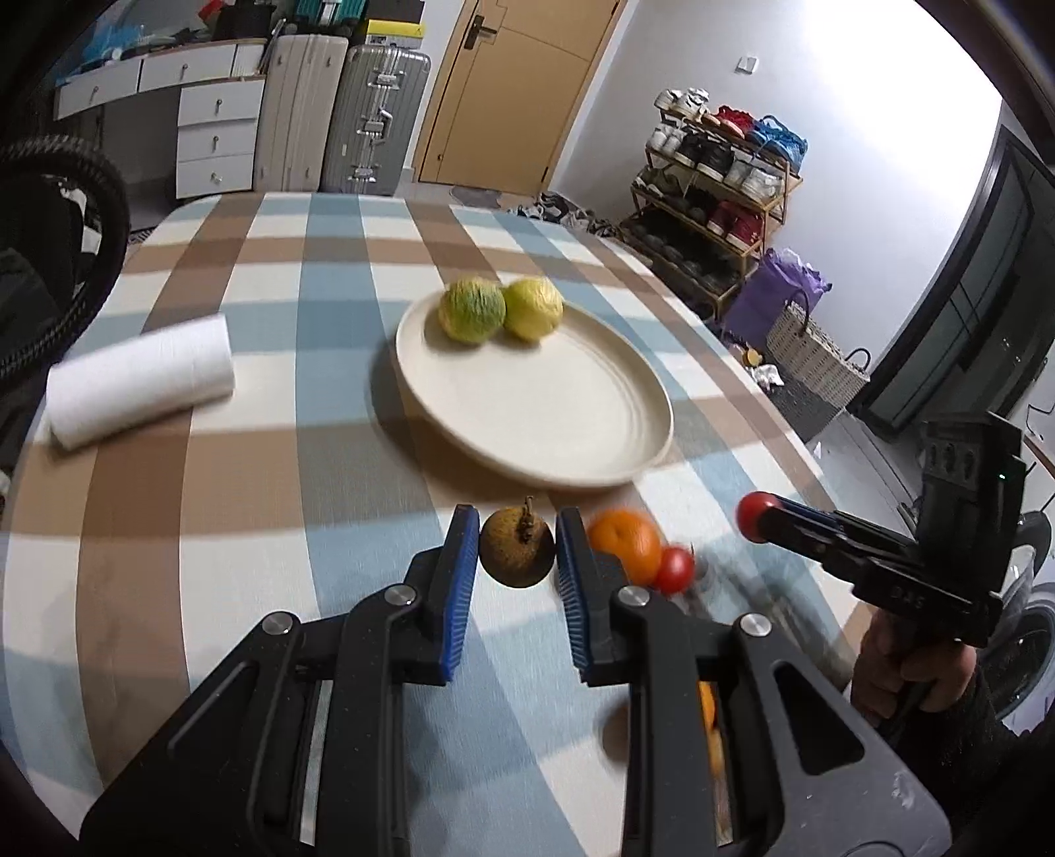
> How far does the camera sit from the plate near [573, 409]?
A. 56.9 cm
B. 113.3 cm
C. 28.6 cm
C. 28.6 cm
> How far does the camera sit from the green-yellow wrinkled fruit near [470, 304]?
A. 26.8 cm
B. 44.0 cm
A. 26.8 cm
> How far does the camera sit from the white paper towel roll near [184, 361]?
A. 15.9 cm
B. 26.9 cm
A. 15.9 cm
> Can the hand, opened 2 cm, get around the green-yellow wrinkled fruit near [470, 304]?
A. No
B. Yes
A. No
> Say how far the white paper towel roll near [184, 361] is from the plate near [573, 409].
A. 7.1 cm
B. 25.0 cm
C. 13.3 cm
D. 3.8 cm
B. 25.0 cm
